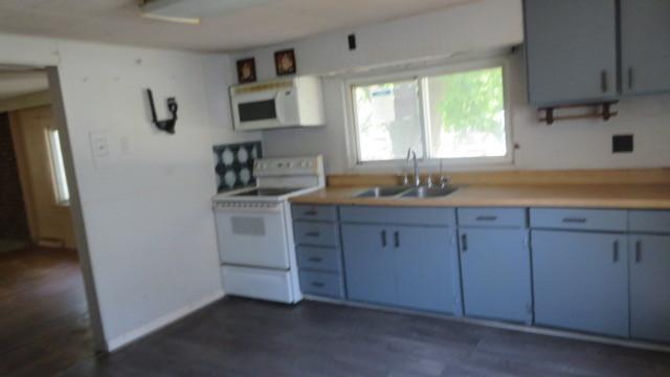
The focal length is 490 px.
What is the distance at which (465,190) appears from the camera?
3.50m

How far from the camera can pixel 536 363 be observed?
2711 mm

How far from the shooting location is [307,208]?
379 cm

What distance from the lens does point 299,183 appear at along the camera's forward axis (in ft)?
14.0

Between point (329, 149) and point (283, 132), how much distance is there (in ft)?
1.69

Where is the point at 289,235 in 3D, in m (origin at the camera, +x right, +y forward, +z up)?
(-0.36, 3.87, -0.37)

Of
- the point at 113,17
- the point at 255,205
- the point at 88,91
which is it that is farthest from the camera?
the point at 255,205

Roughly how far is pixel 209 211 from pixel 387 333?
186 centimetres

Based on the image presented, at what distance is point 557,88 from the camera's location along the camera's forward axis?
118 inches

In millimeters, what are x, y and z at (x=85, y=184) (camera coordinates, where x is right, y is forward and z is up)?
(-1656, 3244, 24)

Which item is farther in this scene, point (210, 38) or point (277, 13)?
point (210, 38)

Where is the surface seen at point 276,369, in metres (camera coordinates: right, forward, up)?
(-0.35, 2.92, -1.08)

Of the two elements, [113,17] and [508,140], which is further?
[508,140]

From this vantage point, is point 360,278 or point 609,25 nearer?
point 609,25

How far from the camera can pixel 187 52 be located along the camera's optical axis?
3982 millimetres

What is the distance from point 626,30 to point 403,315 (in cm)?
227

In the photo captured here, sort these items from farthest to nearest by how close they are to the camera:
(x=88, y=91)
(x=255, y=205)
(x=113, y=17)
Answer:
(x=255, y=205)
(x=88, y=91)
(x=113, y=17)

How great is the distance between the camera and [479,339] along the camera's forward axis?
121 inches

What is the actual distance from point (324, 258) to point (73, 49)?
2250mm

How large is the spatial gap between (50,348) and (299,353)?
1.87 m

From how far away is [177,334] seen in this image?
3562 millimetres

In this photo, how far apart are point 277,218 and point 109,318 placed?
4.50 feet

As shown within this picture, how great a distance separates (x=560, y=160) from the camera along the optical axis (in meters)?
3.33
